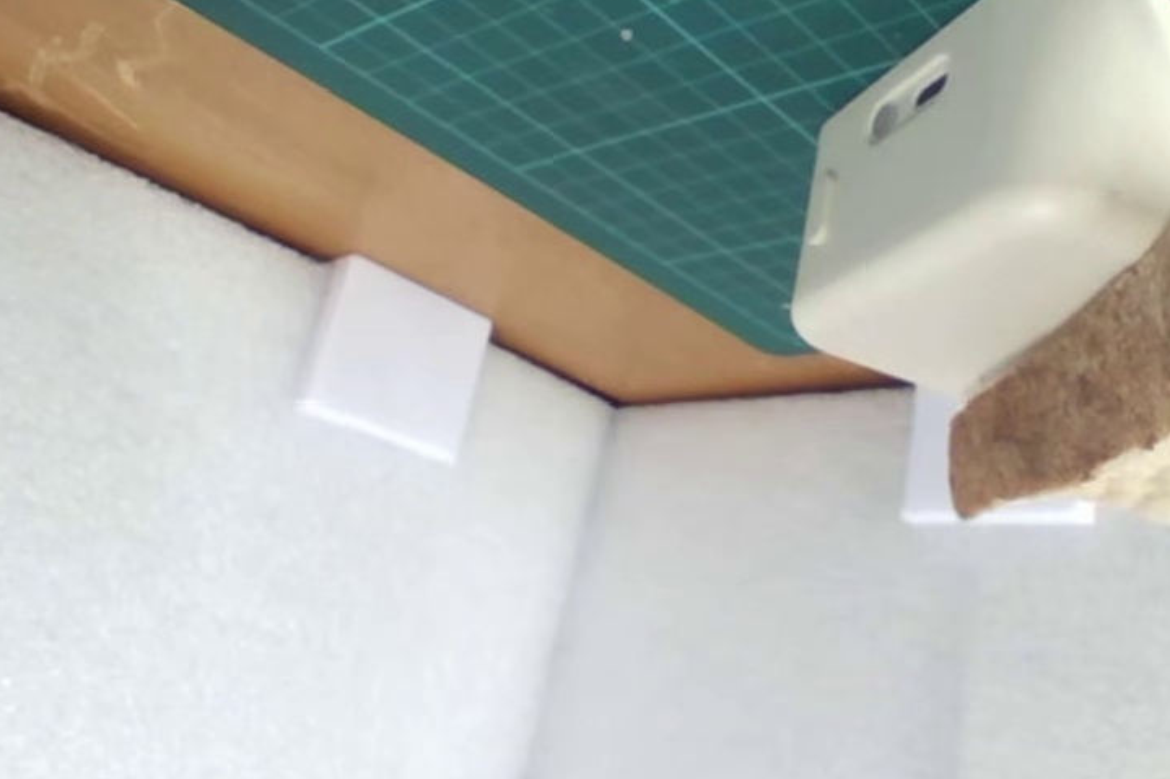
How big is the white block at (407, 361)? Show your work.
Real span ≈ 7.7 cm
Edge pixels: (314, 333), (477, 382)
Apparent span = √((477 - 314)² + (382 - 333)²) = 170 px
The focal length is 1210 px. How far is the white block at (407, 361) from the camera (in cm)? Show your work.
Depth = focal length · real span / apparent span = 1210 · 7.7 / 170 = 54.8 cm
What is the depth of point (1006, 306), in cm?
27.7
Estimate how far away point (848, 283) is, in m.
0.29
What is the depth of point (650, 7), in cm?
29.9
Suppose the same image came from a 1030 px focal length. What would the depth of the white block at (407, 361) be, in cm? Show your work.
Depth = focal length · real span / apparent span = 1030 · 7.7 / 170 = 46.7 cm
